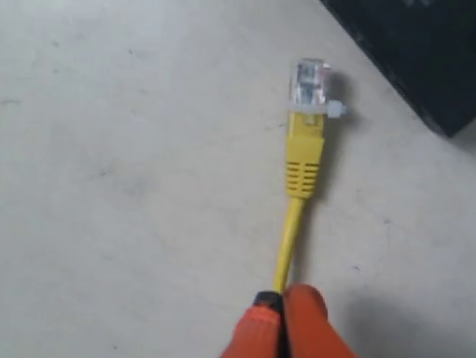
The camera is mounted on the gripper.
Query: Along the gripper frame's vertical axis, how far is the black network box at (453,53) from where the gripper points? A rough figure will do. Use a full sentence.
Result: The up/down offset of the black network box at (453,53) from the tool axis, in gripper coordinates, is 7 centimetres up.
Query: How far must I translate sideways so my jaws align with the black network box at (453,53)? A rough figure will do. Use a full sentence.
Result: The horizontal offset in the image from the tool tip to the black network box at (453,53) is 4 centimetres to the right.
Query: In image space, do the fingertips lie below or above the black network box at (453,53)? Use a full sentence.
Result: The fingertips appear below the black network box at (453,53) in the 2D image.
